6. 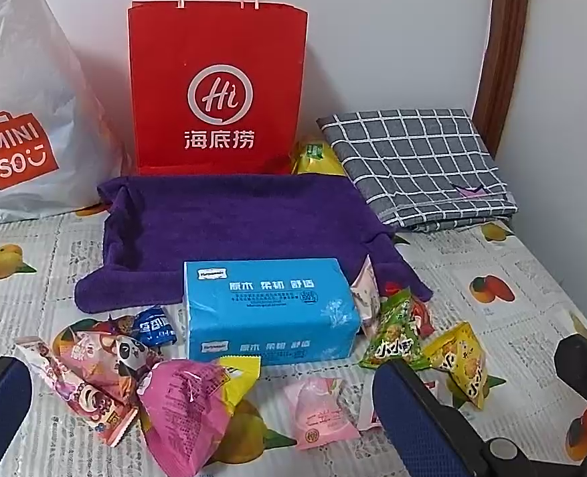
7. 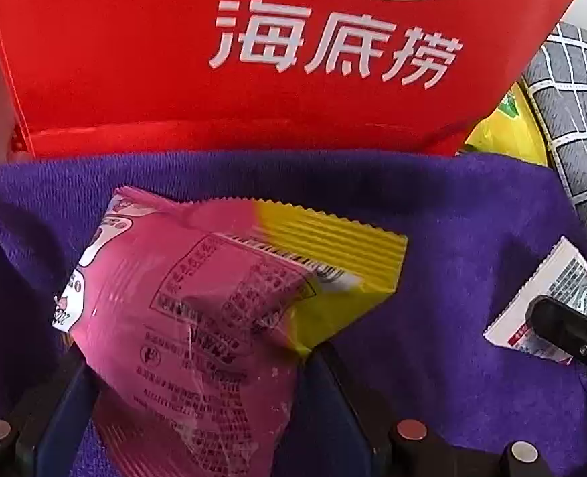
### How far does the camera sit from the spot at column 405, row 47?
13.6 centimetres

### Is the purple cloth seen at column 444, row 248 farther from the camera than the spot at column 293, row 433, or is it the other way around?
the purple cloth seen at column 444, row 248

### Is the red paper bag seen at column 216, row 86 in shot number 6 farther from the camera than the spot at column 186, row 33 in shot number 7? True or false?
true

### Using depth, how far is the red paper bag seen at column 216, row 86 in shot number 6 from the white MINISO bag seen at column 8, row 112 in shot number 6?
26.2 centimetres

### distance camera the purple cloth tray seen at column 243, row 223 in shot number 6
54.0 centimetres

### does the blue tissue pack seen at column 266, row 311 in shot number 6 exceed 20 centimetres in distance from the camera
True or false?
true

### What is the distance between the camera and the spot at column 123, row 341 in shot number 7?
8.6 centimetres

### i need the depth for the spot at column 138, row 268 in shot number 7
9.5 centimetres

